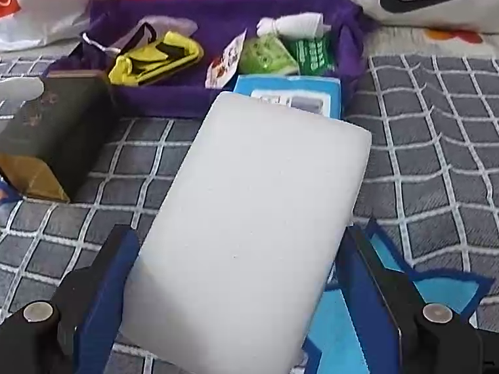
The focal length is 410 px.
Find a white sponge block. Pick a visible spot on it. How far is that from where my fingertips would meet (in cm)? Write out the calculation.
Where the fingertips would meet: pixel (241, 241), depth ~ 12.9 cm
White sponge block: pixel (224, 289), depth ~ 9.8 cm
Forward = object depth - fingertip depth = 9.8 - 12.9 = -3.1 cm
Right of the fingertips ~ -0.5 cm
Down from the fingertips ~ 0.4 cm
Distance = sqrt(forward**2 + right**2 + down**2) = sqrt((-3.1)**2 + (-0.5)**2 + 0.4**2) = 3.2 cm
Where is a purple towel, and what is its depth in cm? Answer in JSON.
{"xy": [180, 96], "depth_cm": 38.0}
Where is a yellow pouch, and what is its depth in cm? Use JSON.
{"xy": [173, 51], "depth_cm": 45.1}
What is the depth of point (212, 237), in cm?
10.4
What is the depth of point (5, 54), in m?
0.564
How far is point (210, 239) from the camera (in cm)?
10.5
